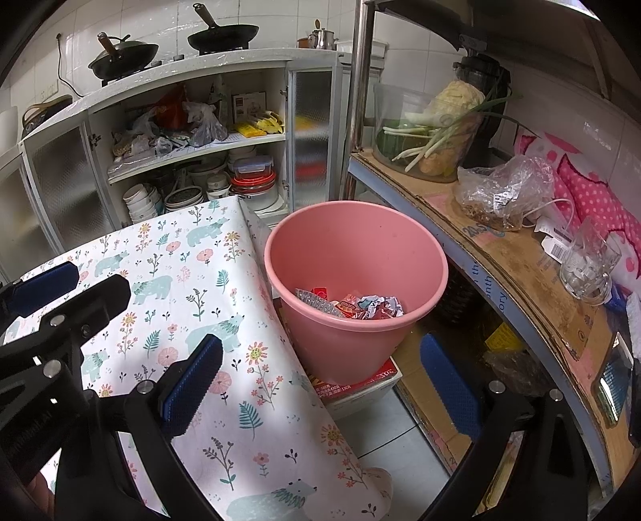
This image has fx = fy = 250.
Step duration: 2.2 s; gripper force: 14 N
Operator: Find the real distance, not the image one, between the spot at (357, 388) and the shelf at (517, 256).
Robot: 341 mm
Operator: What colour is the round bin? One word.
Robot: Pink
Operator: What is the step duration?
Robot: 2.2 s
Operator: Depth comparison between the spot at (357, 388) and the shelf at (517, 256): which is farther?
Robot: The spot at (357, 388)
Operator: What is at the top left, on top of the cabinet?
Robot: Dark frying pans
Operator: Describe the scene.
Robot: A cluttered kitchen with white tiled walls is seen past dark gripper jaws. A round bin holding some wrappers stands between a table with a patterned cover and a worn wooden shelf unit. Pans sit on top of a corner cabinet filled with bowls and bags.
